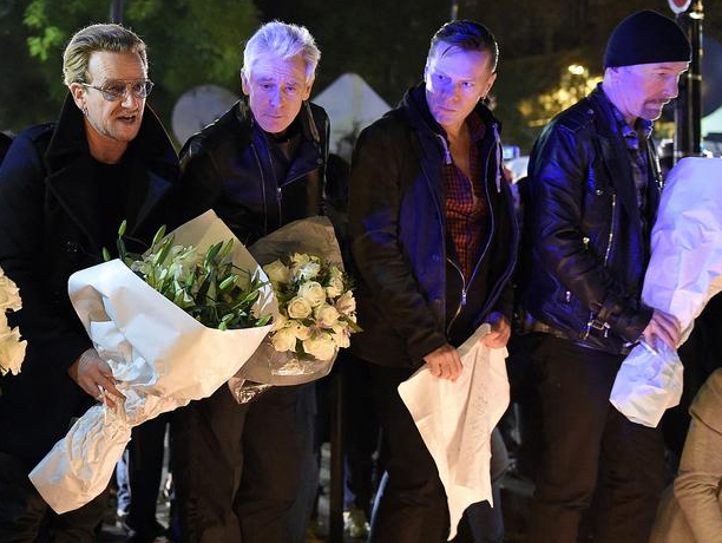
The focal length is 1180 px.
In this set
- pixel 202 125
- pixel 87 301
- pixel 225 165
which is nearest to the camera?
pixel 87 301

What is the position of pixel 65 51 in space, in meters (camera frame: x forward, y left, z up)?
(4.40, 1.10, 0.82)

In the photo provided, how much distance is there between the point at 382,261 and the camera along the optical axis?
4.64 meters

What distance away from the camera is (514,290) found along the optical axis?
5.22 metres

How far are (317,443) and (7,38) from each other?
406 inches

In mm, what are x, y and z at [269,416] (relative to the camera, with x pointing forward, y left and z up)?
(4615, 356, -563)

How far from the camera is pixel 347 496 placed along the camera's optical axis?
21.2 ft

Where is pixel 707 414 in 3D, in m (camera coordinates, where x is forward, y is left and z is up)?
(4.92, -1.44, -0.59)

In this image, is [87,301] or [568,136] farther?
[568,136]

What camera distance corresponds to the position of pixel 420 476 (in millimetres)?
4789

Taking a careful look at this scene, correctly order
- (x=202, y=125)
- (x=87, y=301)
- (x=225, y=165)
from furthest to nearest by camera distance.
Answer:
(x=202, y=125) → (x=225, y=165) → (x=87, y=301)

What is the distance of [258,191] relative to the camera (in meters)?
4.60

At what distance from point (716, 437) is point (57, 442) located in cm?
264

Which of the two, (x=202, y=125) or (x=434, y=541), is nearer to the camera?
(x=434, y=541)

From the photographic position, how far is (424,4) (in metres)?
20.7

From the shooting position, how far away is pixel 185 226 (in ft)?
13.8

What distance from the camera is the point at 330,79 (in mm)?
19455

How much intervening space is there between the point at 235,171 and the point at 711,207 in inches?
76.5

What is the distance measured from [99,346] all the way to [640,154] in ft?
8.20

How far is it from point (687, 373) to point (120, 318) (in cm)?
353

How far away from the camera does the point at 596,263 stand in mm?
4877

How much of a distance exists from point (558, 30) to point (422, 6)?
19.2 ft
